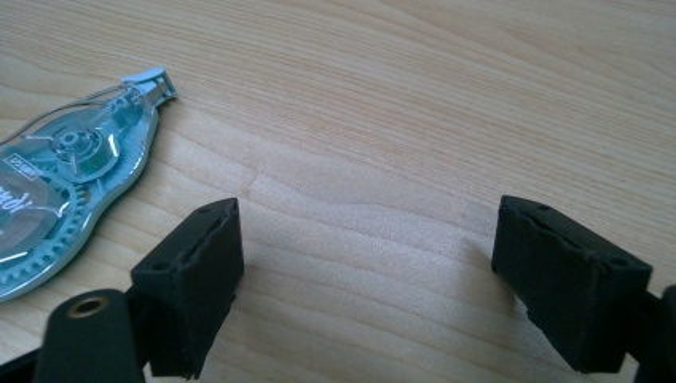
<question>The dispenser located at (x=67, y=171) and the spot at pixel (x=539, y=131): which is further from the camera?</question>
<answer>spot at pixel (x=539, y=131)</answer>
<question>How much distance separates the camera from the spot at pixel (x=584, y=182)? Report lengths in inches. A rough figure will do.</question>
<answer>5</answer>
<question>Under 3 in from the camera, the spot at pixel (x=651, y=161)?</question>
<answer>no</answer>
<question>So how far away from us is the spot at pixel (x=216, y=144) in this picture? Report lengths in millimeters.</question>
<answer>127</answer>
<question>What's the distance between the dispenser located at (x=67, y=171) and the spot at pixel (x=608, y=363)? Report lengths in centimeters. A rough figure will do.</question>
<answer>15</answer>
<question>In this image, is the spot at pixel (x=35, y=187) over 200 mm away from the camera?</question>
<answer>no</answer>
